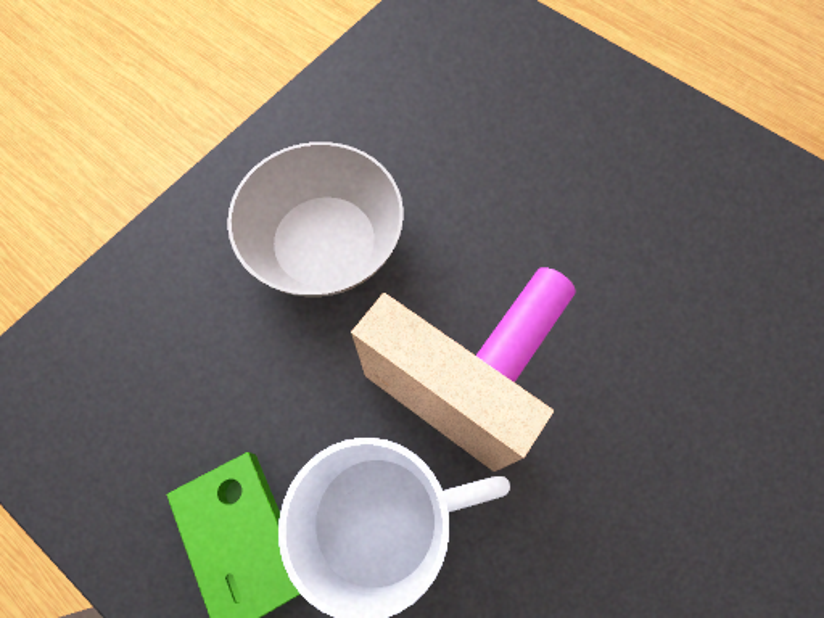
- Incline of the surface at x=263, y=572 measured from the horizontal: 0 degrees
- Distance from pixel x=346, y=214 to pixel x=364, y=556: 9 in
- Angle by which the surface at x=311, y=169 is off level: 61 degrees
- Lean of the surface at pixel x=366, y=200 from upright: 36 degrees
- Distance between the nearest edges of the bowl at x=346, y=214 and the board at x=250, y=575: 4 in
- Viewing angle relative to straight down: 21 degrees
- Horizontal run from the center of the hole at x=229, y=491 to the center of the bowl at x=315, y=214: 7 in
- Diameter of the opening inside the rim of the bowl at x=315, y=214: 4 in
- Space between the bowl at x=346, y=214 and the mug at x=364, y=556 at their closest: 4 in
